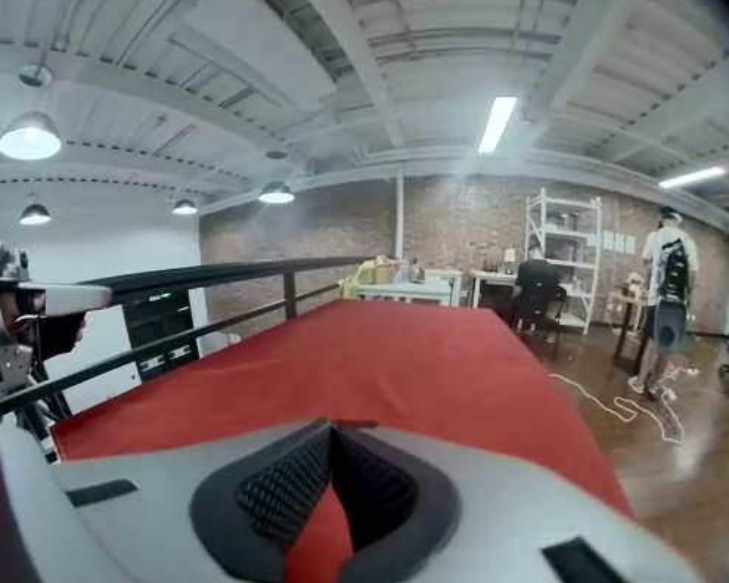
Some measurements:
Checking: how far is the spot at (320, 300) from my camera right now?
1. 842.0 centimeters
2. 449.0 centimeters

2

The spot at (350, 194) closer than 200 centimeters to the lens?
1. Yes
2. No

2

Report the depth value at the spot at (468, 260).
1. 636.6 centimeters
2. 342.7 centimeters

2

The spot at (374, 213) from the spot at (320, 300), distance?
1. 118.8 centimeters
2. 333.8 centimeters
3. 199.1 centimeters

3

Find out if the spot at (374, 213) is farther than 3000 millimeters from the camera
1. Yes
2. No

1

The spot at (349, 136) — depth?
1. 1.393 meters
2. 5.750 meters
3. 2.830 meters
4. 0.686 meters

3

